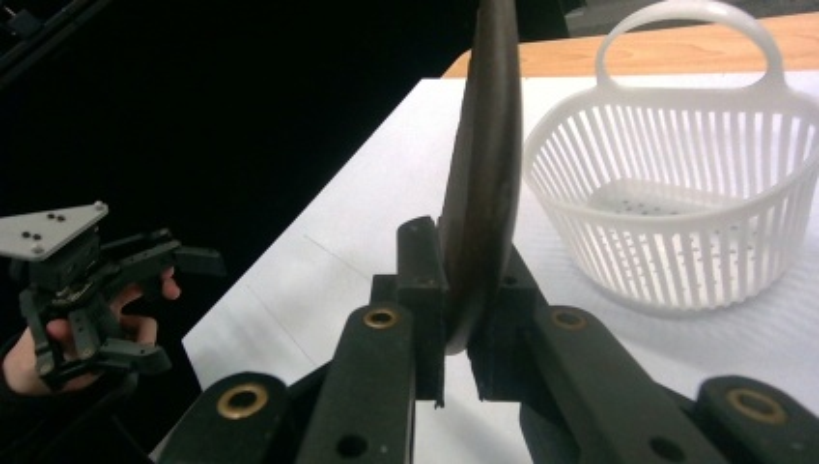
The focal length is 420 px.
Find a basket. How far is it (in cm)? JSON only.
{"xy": [669, 171], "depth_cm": 27.6}
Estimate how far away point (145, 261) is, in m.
0.351
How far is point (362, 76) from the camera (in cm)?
127.4
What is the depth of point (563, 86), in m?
0.446
